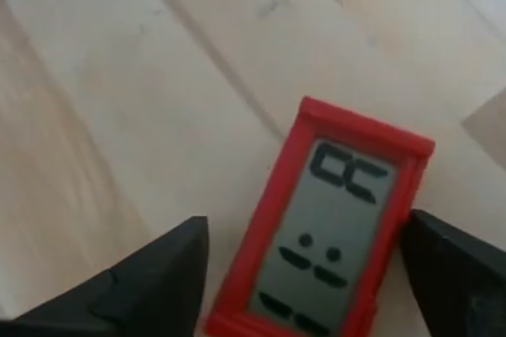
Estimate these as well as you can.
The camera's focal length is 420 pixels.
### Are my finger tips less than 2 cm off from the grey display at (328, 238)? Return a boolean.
true

